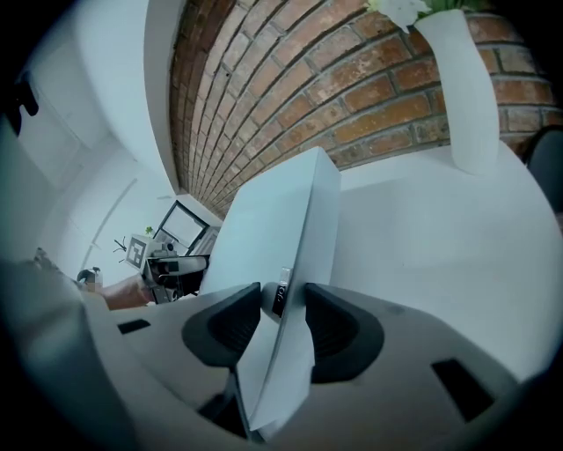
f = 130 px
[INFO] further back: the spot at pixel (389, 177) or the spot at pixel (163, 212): the spot at pixel (163, 212)
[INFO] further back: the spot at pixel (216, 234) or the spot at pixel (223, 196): the spot at pixel (216, 234)
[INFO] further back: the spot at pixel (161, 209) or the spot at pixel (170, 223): the spot at pixel (161, 209)
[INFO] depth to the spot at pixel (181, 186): 6 feet
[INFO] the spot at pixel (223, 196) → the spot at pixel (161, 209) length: 5 feet
